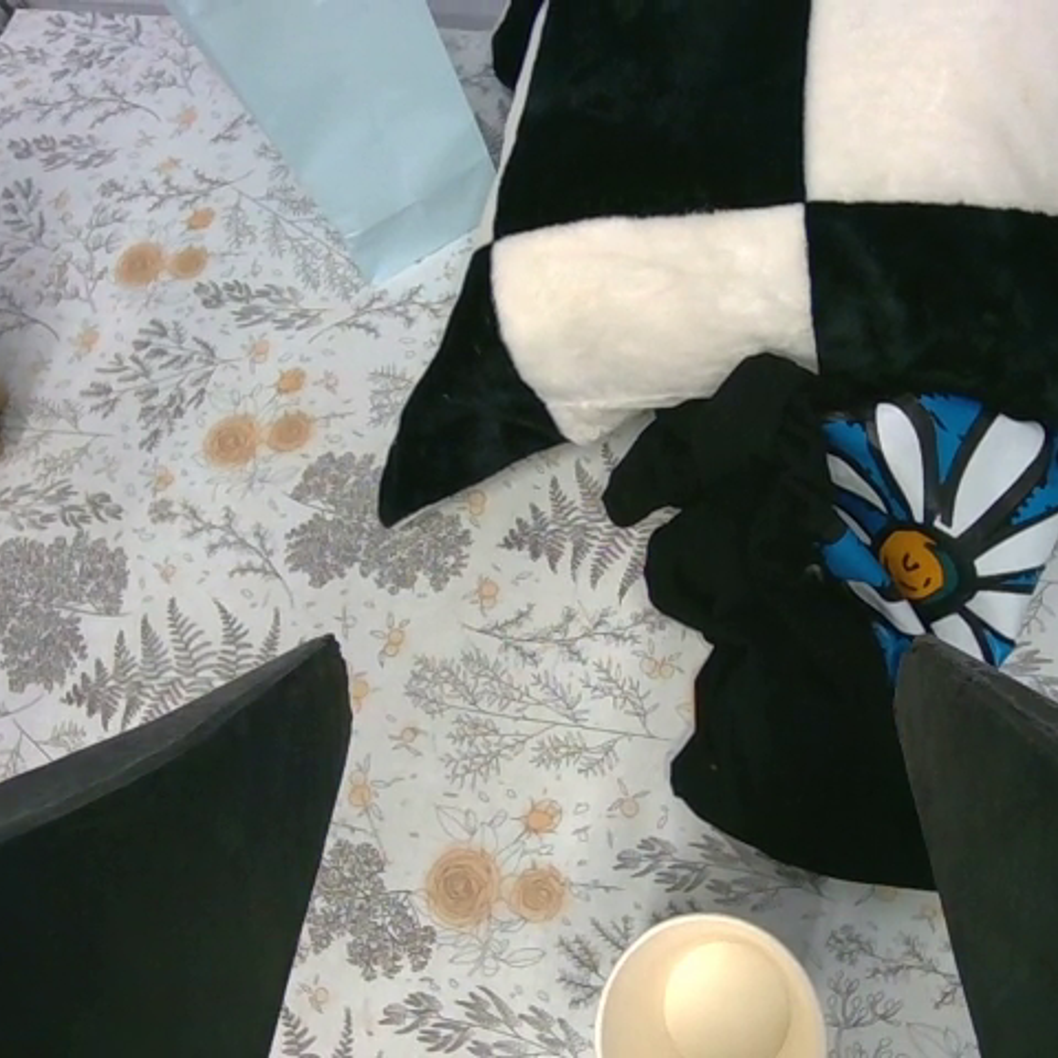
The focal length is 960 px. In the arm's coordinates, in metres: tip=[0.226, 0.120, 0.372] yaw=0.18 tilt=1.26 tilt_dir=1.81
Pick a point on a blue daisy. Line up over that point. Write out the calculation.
Blue daisy: at (929, 532)
Going straight down, the gripper lands at: (747, 834)
Error right in the image: about 0.095 m
Error up in the image: about 0.133 m
Image right, in the arm's axes = (cos(yaw), sin(yaw)) = (cos(0.18), sin(0.18)) = (0.984, 0.179)
Image up, in the arm's axes = (-sin(yaw), cos(yaw)) = (-0.179, 0.984)
Move = error right * image right + error up * image up = 0.095 * (0.984, 0.179) + 0.133 * (-0.179, 0.984) = (0.070, 0.148) m
New position = tip + move = (0.226, 0.120) + (0.070, 0.148) = (0.296, 0.268) m
Length of the move = sqrt(0.070^2 + 0.148^2) = 0.164 m
Lined up before the move (within 0.02 m)? 0.164 >= 0.02, so no
